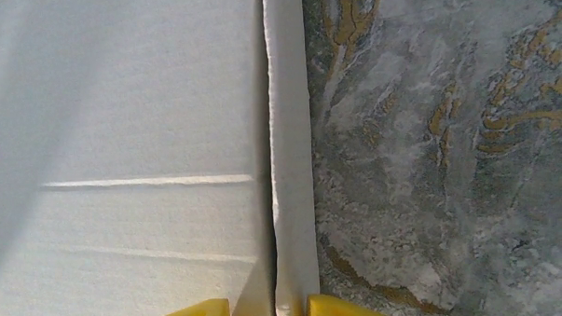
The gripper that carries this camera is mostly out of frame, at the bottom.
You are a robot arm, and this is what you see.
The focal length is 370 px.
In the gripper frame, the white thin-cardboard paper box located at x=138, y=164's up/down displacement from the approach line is 14 millimetres up.
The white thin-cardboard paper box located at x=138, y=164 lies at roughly 145 millimetres from the camera.
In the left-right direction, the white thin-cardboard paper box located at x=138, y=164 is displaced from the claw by 51 millimetres left.
